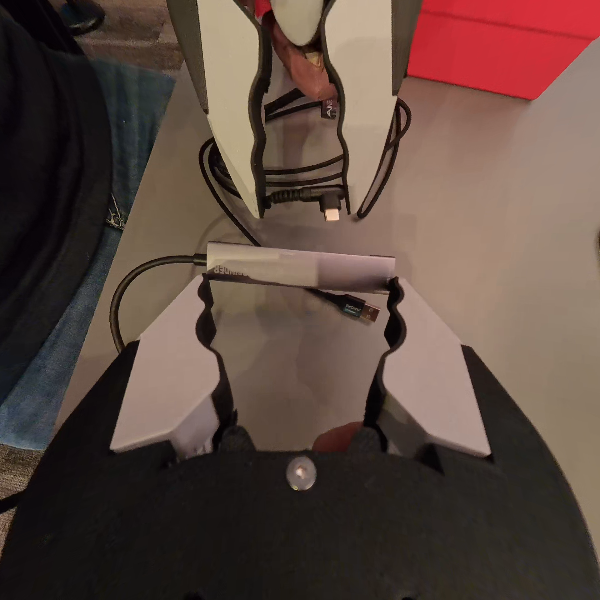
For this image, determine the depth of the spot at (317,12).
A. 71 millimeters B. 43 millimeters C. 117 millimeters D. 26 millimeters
C.
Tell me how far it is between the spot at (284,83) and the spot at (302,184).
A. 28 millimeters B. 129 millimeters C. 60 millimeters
B.
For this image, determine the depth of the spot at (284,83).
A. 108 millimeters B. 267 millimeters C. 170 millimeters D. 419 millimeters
B.
